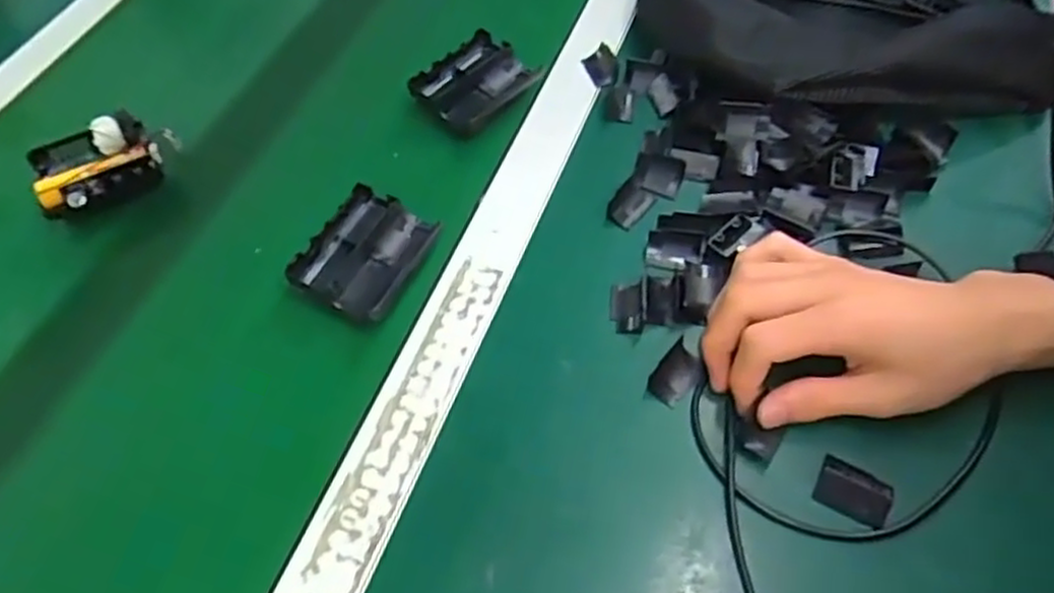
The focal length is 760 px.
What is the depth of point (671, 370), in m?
0.41
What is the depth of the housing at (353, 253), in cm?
47.1
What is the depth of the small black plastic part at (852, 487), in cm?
37.0
